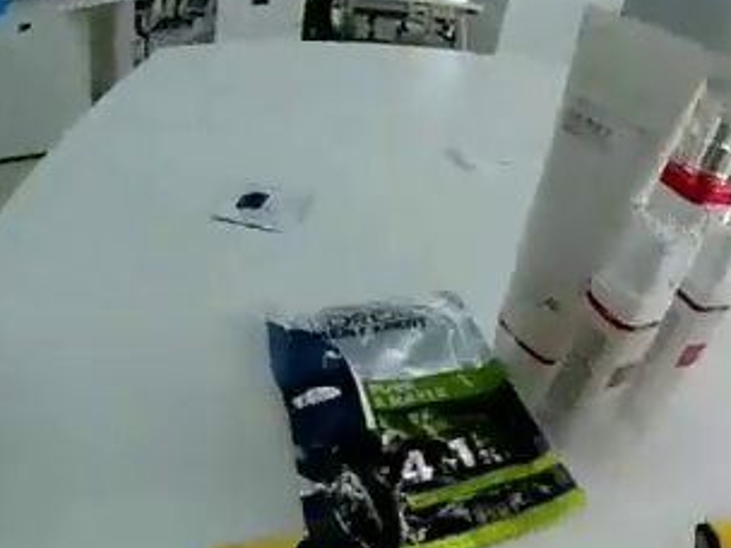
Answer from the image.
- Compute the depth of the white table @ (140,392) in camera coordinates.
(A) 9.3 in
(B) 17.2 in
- (A) 9.3 in
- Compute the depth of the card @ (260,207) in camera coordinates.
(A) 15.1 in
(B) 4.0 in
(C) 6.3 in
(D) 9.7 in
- (A) 15.1 in
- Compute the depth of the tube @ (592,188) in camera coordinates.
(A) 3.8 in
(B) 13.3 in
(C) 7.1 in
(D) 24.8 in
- (C) 7.1 in
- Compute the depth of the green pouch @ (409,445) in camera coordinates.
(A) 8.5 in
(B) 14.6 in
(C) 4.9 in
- (A) 8.5 in
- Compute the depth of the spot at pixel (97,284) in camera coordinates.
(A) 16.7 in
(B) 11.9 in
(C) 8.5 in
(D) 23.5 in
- (B) 11.9 in
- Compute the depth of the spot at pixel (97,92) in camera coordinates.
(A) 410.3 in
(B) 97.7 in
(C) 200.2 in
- (B) 97.7 in
